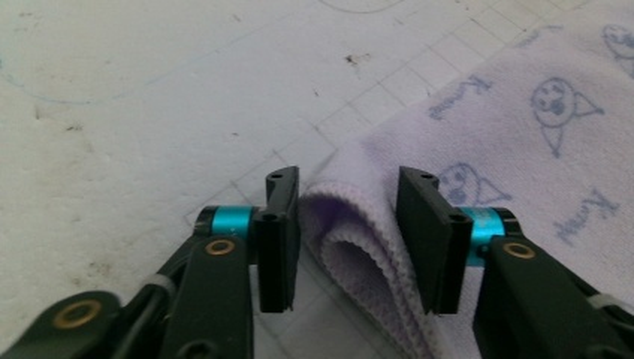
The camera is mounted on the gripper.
extra camera distance the lilac towel at (522, 150) compared to pixel (48, 222) = 2.4 cm
spatial distance the lilac towel at (522, 150) to pixel (370, 38) = 8.6 cm
sensor-to-white mat at (150, 111) distance = 12.3 cm
distance pixel (265, 319) to the white mat at (150, 111) = 8.7 cm
pixel (265, 319) depth = 9.6 cm
